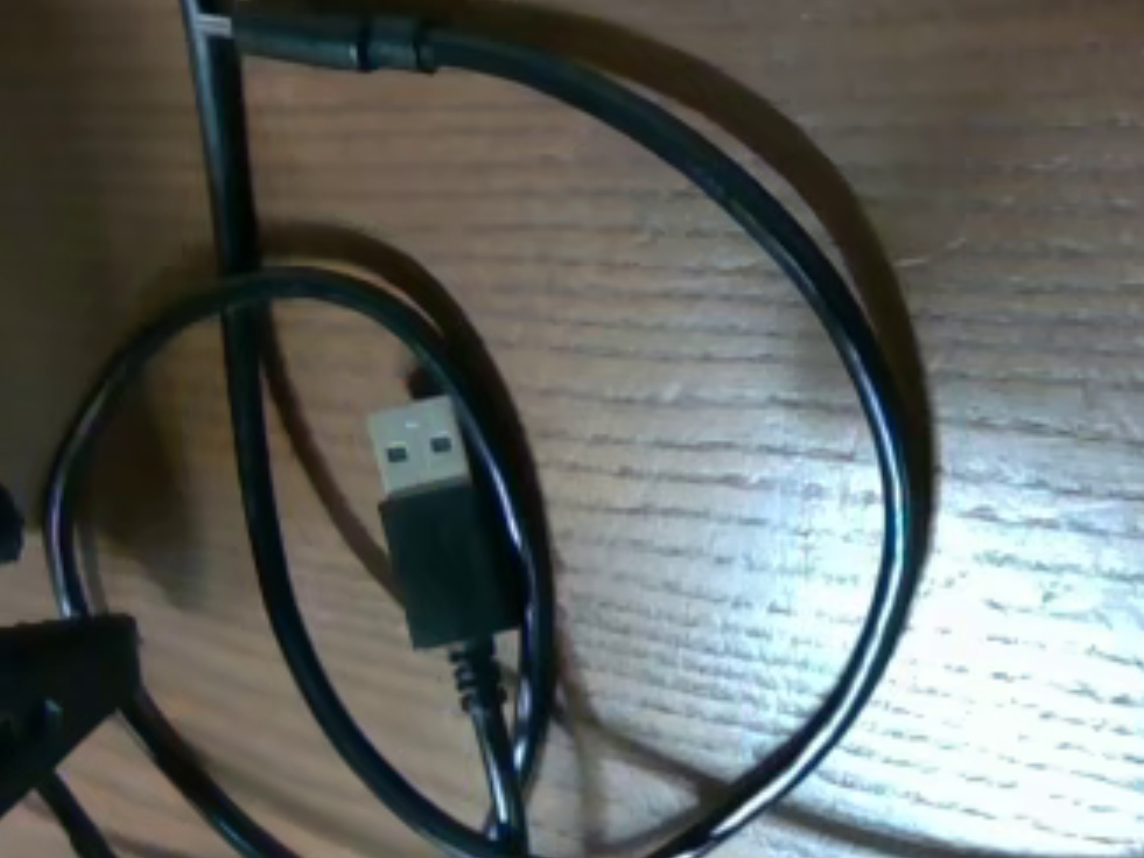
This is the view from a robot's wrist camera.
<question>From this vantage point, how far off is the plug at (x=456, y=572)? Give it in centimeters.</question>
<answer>I'd say 15.7 cm.</answer>
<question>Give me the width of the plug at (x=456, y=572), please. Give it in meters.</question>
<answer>Close to 0.016 m.</answer>
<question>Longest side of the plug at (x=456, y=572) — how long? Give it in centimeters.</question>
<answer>Looks like 3.4 cm.</answer>
